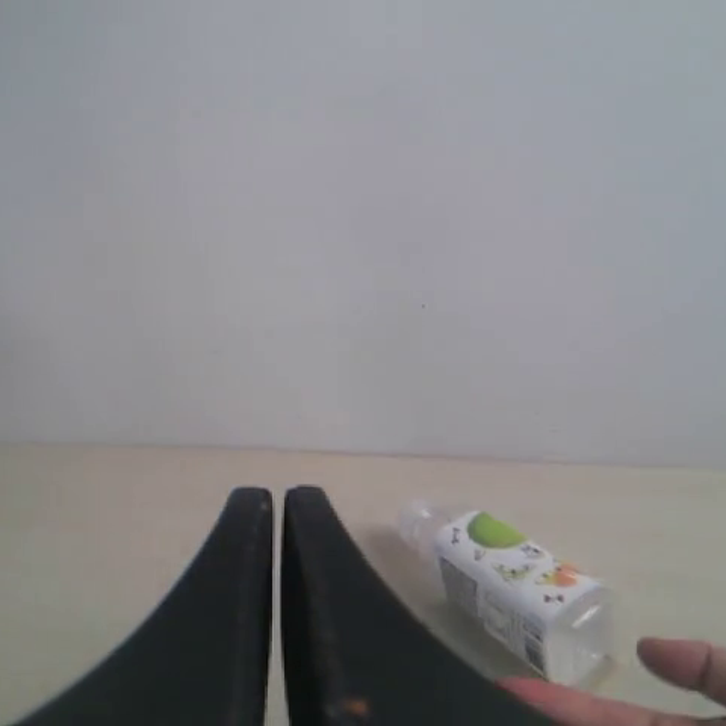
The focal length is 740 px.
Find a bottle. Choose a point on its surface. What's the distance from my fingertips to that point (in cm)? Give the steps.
Where the fingertips would meet: at (270, 533), depth ≈ 12.0 cm
Bottle: at (546, 611), depth ≈ 47.2 cm
Forward = object depth - fingertip depth = 47.2 - 12.0 = 35.2 cm
Right of the fingertips ≈ 17.2 cm
Down from the fingertips ≈ 14.2 cm
Distance = √(forward² + right² + down²) = √(35.2² + 17.2² + 14.2²) = 41.7 cm
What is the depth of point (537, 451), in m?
0.700
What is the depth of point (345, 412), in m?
0.759
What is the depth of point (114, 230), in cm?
75.3
